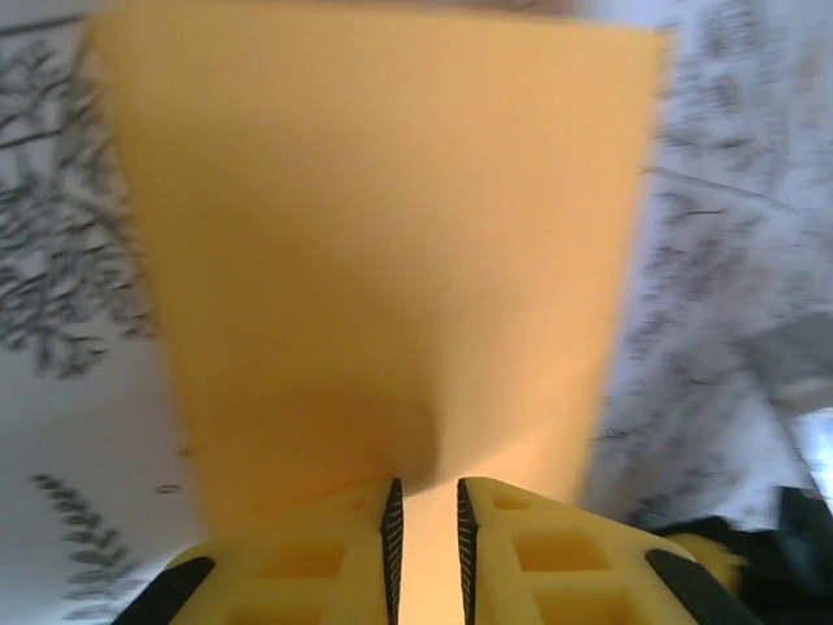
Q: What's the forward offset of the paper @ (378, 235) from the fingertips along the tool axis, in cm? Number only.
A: 1.9
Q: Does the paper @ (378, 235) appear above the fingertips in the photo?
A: yes
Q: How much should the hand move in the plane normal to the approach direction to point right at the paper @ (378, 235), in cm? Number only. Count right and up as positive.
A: -1.0, 4.5
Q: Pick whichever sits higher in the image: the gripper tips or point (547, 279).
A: point (547, 279)
